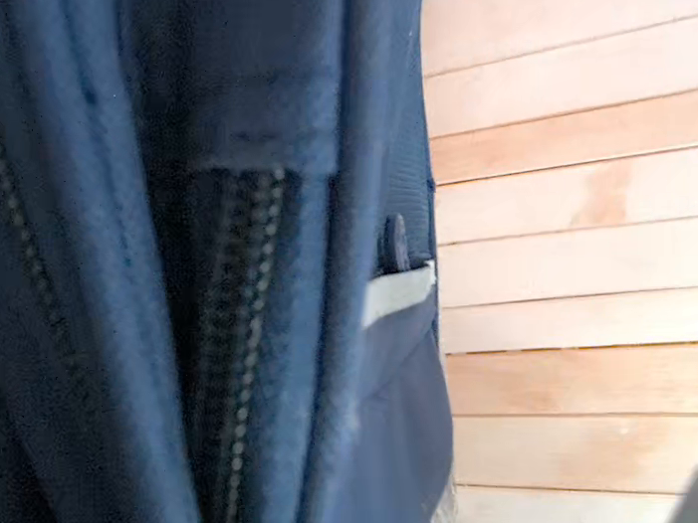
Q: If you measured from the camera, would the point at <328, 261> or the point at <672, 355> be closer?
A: The point at <328, 261>
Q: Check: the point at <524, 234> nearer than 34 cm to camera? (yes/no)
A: No
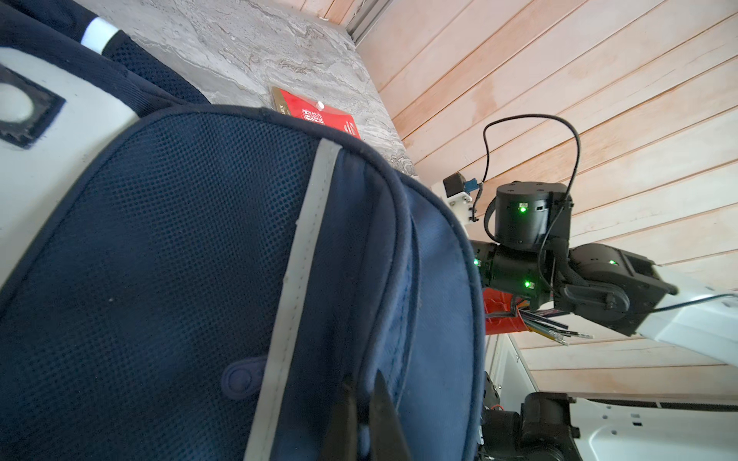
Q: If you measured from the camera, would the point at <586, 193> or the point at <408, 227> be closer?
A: The point at <408, 227>
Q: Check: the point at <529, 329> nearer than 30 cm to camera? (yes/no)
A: No
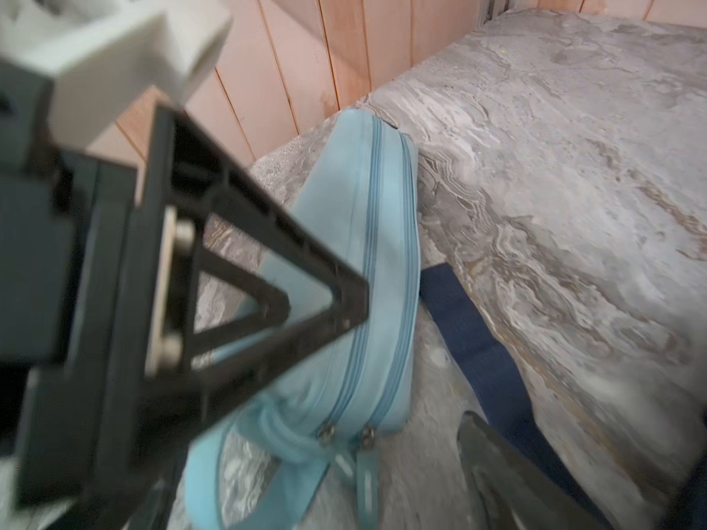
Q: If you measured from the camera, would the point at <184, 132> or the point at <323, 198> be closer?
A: The point at <184, 132>
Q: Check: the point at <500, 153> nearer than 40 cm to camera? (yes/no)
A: Yes
